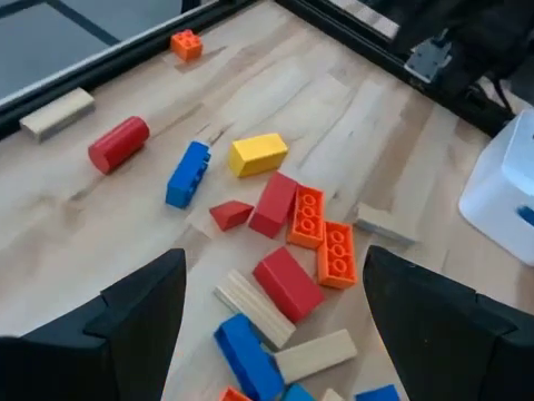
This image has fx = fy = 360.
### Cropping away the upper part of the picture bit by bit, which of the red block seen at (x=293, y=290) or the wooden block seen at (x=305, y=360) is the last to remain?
the wooden block

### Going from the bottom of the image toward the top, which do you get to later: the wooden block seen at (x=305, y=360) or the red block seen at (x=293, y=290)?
the red block

